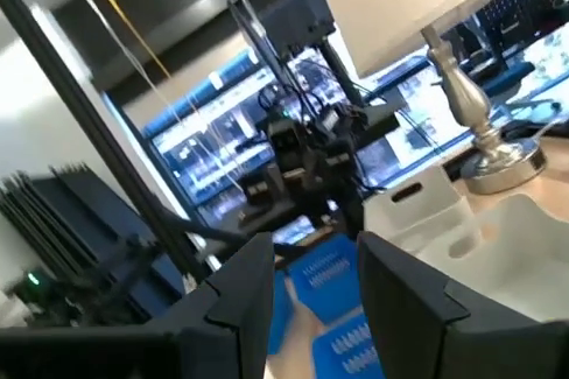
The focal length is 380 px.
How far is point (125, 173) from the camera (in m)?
0.711
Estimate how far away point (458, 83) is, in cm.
60.9
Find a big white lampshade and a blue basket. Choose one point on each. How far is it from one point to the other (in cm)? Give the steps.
Big white lampshade: at (385, 2), depth ≈ 53.6 cm
Blue basket: at (325, 300), depth ≈ 53.3 cm
Offset in the image plane ≈ 43.1 cm
Depth offset = 53.6 - 53.3 = 0.3 cm
Straight-line distance = √(offset in the image plane² + depth offset²) = √(43.1² + 0.3²) = 43.1 cm
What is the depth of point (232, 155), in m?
3.465
